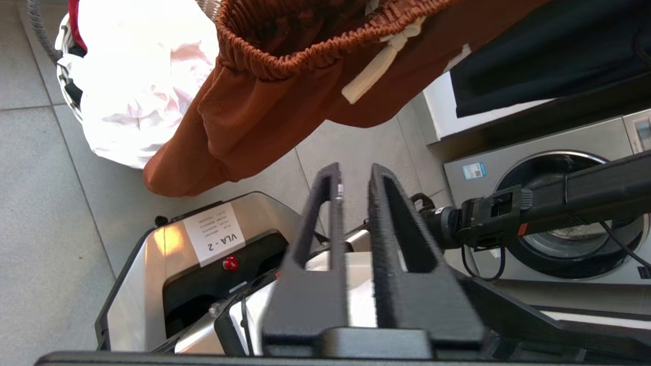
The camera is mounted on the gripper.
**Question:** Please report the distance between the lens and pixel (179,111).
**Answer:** Approx. 0.565 m

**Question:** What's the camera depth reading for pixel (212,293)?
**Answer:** Approx. 0.669 m

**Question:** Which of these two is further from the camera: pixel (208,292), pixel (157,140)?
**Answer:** Pixel (208,292)

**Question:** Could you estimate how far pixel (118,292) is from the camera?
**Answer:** Approx. 0.559 m

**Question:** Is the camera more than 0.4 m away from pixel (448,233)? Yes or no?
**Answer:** Yes

